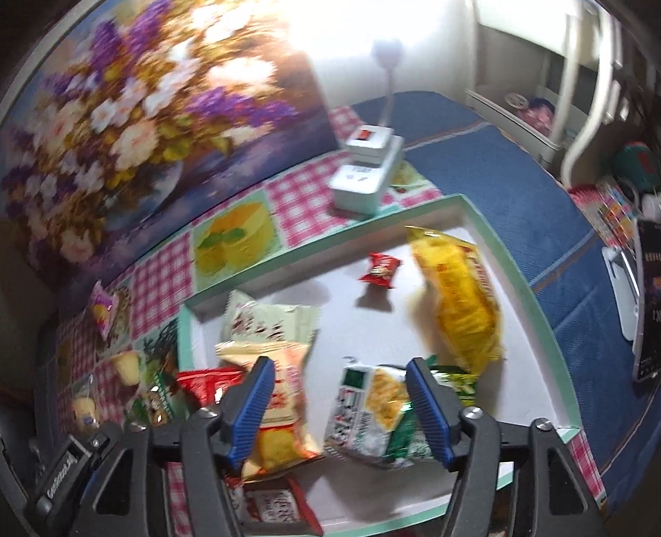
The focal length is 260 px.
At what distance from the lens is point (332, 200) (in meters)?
0.268

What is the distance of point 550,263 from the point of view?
0.617 ft

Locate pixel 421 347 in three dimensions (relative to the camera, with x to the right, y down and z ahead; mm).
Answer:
(69, 60, 182)

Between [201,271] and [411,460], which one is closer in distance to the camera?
[411,460]

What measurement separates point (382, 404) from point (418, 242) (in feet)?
0.360

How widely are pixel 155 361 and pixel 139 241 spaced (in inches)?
7.59

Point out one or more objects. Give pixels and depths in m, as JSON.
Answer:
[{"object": "green-and-white packet", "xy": [369, 416], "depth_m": 0.135}, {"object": "small red sweet", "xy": [380, 270], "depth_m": 0.213}, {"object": "yellow bag", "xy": [460, 299], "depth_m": 0.149}, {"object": "peach wafer packet", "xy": [282, 401], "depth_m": 0.141}]

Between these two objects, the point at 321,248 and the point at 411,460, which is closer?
the point at 411,460

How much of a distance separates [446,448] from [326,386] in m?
0.138

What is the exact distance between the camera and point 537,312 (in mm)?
150

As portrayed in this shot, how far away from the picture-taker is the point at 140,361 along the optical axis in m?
0.240

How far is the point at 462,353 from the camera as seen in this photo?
0.472ft

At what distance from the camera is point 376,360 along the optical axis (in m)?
0.186

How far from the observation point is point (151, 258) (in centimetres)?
32.3

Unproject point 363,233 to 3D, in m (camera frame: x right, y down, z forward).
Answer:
(0.029, -0.031, 0.227)

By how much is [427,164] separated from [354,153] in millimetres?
98

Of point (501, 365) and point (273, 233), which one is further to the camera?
point (273, 233)

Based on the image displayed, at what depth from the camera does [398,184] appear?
0.904ft
